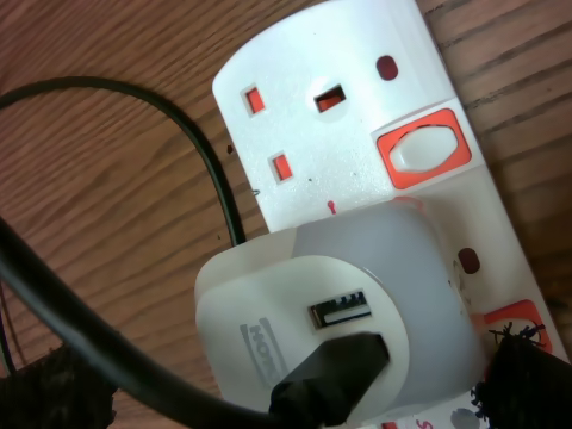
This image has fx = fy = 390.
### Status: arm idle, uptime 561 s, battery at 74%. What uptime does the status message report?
The reported uptime is 561 s.

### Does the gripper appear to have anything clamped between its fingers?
No, the dark fingers at the bottom corners are spread apart and don't appear to be clamping anything.

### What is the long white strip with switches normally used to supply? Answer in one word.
Electricity

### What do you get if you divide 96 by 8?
Dividing 96 by 8 gives 12.

### Would you say the surface at (x=50, y=249) lies more than 36 centimetres from where the camera is?
nope

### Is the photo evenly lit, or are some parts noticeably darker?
The lighting is uneven, with a bright white area near the top and darker areas toward the bottom corners.

### How far from the camera would you say the socket at pixel (x=324, y=82) is?
about 10.7 centimetres

### If I'm looking through this camera, how far away is the white adapter at pixel (x=336, y=297)?
about 7.8 centimetres

### please estimate depth for the red switch at pixel (x=516, y=324)
about 9.7 centimetres

